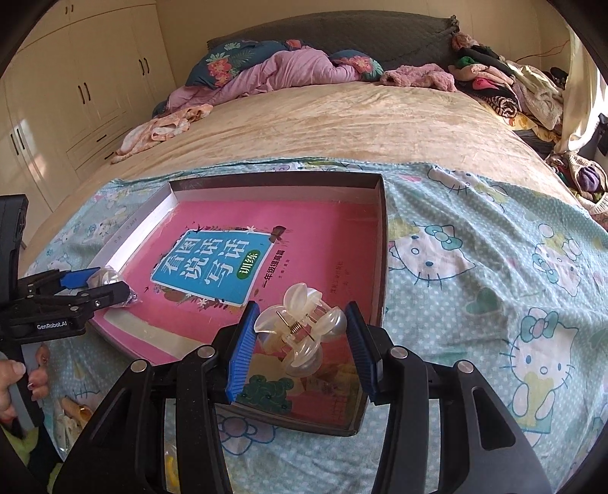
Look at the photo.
the shallow dark box near (x=382, y=242) camera range	6 inches
farthest of the blue Hello Kitty sheet near (x=475, y=266) and the beige bed near (x=341, y=113)	the beige bed
the surface at (x=234, y=235) distance from lens	9 inches
